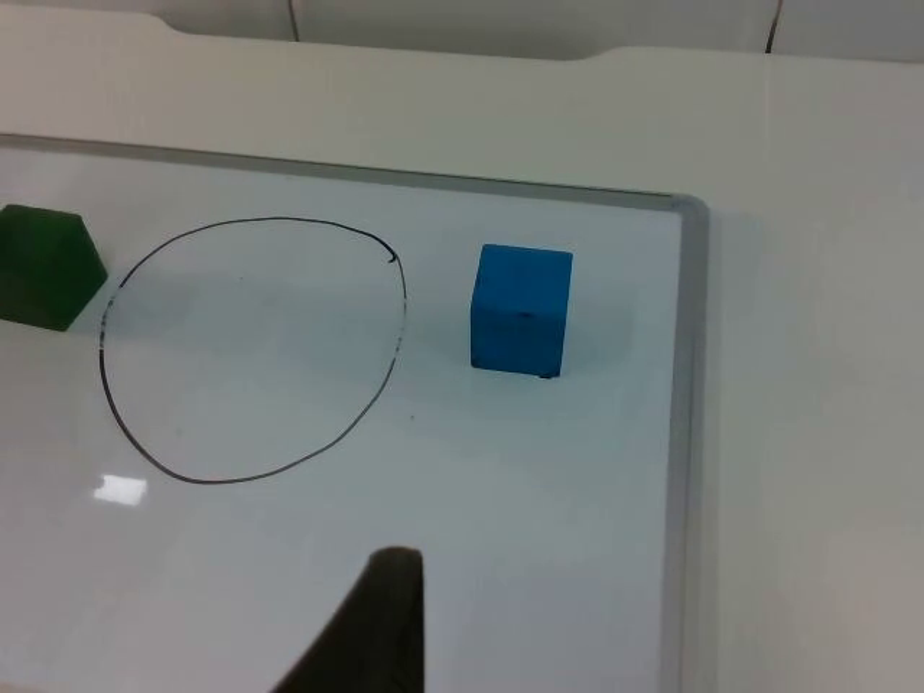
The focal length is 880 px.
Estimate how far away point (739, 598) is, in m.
0.39
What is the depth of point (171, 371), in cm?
49.0
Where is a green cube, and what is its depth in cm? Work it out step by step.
Pixel: (52, 270)
Endpoints: (53, 211), (53, 328)
Size in pixels = 328 - 211 = 117 px
Actual size ≈ 6.7 cm
Depth = focal length · actual size / size in pixels = 880 · 6.7 / 117 = 50.4 cm
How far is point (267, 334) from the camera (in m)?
0.51
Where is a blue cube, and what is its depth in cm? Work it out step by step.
Pixel: (524, 282)
Endpoints: (512, 371), (525, 249)
Size in pixels = √((525 - 512)² + (371 - 249)²) = 123 px
Actual size ≈ 6.5 cm
Depth = focal length · actual size / size in pixels = 880 · 6.5 / 123 = 46.5 cm
